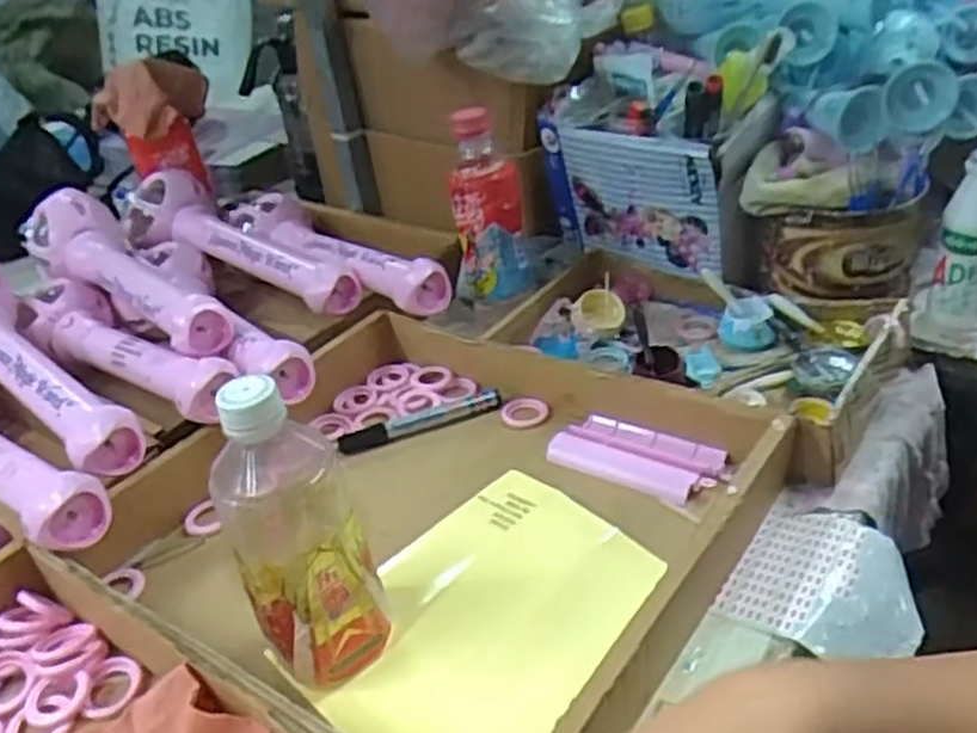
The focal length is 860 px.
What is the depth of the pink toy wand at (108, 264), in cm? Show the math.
Endpoints: (39, 203), (217, 354)
True span ≈ 20.8 cm
Apparent span = √((217 - 39)² + (354 - 203)²) = 233 px
Distance from the camera = focal length · true span / apparent span = 860 · 20.8 / 233 = 76.8 cm
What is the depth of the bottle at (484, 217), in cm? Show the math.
Endpoints: (481, 107), (495, 302)
True span ≈ 17.2 cm
Apparent span = √((495 - 481)² + (302 - 107)²) = 196 px
Distance from the camera = focal length · true span / apparent span = 860 · 17.2 / 196 = 75.5 cm
